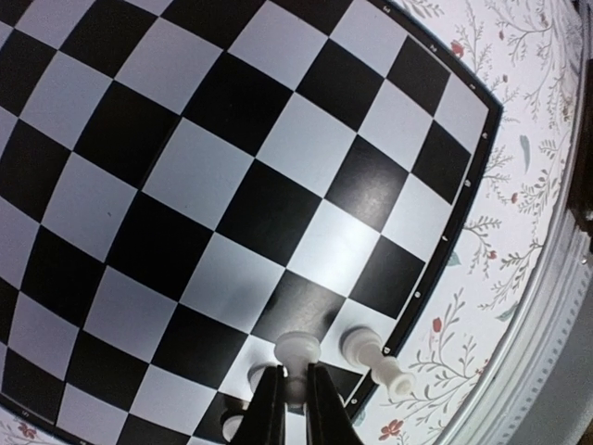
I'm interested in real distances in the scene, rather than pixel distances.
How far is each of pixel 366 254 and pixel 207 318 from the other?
7.2 cm

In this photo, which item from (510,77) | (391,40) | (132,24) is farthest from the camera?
(510,77)

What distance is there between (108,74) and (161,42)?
0.079ft

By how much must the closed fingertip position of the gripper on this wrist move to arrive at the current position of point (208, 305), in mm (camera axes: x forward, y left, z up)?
(24, 34, 18)

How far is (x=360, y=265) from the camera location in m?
0.133

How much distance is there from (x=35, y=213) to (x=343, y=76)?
138 mm

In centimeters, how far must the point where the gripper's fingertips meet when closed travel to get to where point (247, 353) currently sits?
3.6

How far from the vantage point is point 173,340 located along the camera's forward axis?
115 mm

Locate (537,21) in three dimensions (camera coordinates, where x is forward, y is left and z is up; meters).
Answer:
(0.187, -0.219, 0.177)

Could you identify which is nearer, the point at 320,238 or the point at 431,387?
the point at 320,238

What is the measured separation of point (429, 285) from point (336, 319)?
0.052m

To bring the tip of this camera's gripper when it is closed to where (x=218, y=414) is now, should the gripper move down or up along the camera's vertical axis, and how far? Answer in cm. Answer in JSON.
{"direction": "down", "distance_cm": 3.7}

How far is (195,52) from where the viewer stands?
0.107 m

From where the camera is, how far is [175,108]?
107 mm

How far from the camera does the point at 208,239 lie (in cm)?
11.5

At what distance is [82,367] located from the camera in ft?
0.342

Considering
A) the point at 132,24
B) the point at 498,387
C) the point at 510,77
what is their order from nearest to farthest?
1. the point at 132,24
2. the point at 510,77
3. the point at 498,387

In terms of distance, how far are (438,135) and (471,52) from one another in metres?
0.084

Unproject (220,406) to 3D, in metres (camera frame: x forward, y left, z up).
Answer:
(0.122, 0.033, -0.084)

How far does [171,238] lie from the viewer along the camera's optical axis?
111 mm

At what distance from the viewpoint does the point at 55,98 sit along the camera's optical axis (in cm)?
9.3

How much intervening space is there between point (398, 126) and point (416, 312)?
91 mm

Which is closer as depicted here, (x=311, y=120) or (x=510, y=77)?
(x=311, y=120)

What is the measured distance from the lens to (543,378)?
22.6 centimetres

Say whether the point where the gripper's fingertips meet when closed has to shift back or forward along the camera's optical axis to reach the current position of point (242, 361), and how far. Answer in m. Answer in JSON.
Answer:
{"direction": "forward", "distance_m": 0.029}

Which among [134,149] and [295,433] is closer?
[134,149]

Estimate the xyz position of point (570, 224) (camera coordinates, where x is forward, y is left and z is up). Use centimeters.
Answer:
(21.2, -25.2, -0.6)
